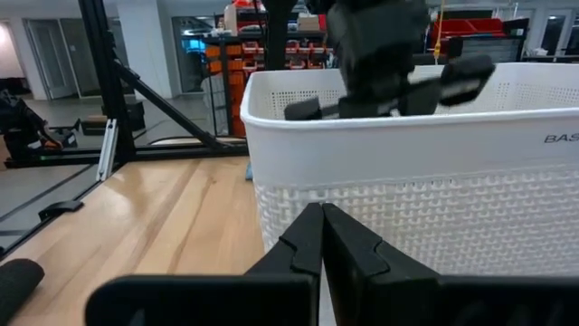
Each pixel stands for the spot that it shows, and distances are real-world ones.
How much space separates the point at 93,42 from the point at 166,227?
451mm

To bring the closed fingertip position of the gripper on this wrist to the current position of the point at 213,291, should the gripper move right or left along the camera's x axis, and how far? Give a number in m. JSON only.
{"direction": "left", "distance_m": 0.020}

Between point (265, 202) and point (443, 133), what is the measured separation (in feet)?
0.253

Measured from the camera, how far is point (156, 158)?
0.713 m

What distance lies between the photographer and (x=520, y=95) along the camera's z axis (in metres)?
0.362

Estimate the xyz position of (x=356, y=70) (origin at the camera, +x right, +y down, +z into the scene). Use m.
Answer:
(0.053, -0.075, 0.234)

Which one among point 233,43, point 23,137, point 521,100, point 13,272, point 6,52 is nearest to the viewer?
point 13,272

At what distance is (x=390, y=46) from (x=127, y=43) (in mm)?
5420

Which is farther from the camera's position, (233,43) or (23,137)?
(233,43)

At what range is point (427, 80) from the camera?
0.817 ft

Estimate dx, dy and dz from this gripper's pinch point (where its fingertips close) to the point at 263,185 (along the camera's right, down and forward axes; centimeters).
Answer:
(-2.2, -1.0, 1.4)

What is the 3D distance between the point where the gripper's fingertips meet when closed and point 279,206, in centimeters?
2.0

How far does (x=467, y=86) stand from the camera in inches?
10.31

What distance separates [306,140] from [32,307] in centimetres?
36.7

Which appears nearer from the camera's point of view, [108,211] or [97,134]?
[108,211]

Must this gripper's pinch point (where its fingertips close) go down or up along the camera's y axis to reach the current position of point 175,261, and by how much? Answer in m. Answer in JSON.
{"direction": "down", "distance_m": 0.102}

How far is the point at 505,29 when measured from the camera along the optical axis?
121.93 inches

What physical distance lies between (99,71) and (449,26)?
149.75 inches

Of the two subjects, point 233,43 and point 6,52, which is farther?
point 6,52

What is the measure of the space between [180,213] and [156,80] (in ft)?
16.244

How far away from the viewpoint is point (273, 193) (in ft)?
0.398

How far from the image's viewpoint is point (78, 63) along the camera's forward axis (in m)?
4.586

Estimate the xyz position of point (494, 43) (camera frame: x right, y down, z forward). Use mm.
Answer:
(1537, -913, 2185)

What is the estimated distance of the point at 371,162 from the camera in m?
0.115

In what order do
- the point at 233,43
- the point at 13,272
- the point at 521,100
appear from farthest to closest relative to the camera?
1. the point at 233,43
2. the point at 521,100
3. the point at 13,272

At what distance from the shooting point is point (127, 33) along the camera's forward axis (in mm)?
4544

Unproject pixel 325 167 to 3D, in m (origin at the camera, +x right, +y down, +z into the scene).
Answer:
(0.013, 0.001, 0.114)
